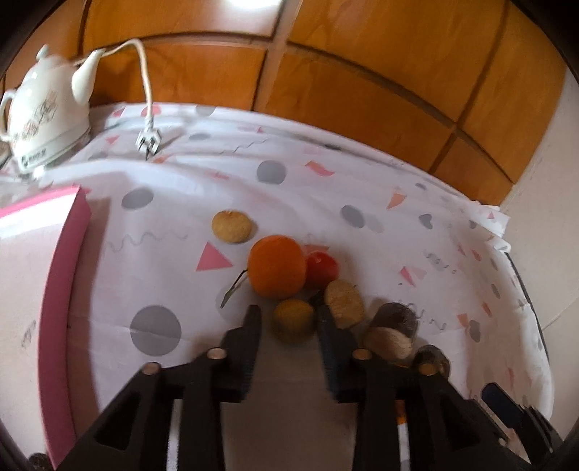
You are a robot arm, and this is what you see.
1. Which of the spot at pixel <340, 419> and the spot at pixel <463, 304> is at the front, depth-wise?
the spot at pixel <340, 419>
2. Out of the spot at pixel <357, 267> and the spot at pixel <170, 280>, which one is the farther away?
the spot at pixel <357, 267>
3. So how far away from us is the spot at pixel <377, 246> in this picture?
around 8.6 inches
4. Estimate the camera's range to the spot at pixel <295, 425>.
around 3.7 inches
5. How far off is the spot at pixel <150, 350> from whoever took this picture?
around 3.8 inches
